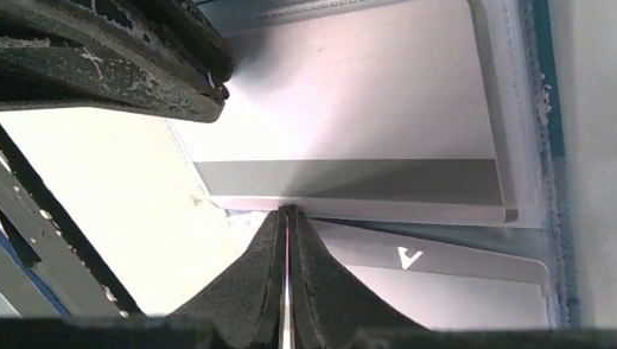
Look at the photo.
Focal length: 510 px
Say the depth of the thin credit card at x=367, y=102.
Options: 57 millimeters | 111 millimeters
111 millimeters

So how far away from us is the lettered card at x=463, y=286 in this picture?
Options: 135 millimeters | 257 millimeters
135 millimeters

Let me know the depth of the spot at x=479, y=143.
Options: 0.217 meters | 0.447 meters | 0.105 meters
0.105 meters

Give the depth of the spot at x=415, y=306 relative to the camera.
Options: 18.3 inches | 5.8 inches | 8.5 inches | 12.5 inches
5.8 inches

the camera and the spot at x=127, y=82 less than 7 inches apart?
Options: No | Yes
Yes

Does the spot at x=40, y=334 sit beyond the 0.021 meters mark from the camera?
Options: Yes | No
Yes

